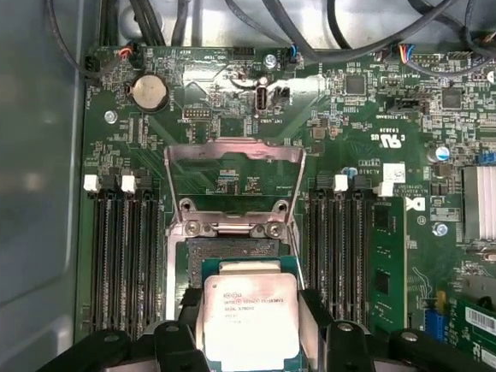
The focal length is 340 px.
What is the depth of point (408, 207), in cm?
19.7
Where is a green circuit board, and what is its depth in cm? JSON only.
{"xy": [367, 115], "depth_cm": 20.2}
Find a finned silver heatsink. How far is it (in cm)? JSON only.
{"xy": [485, 183], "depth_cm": 18.6}
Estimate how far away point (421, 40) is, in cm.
21.6
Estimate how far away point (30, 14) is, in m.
0.150
